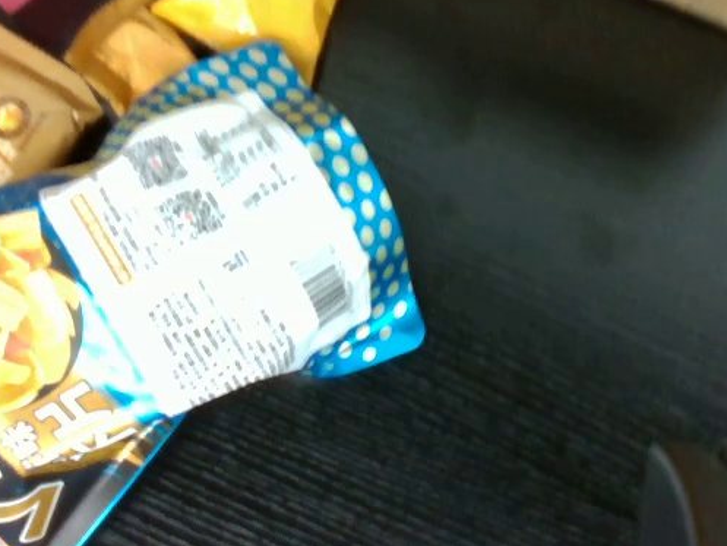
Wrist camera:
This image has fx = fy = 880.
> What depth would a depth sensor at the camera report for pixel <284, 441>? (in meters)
0.360 metres.
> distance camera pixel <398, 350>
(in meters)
0.356 metres.
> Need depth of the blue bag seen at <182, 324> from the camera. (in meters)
0.314 metres.
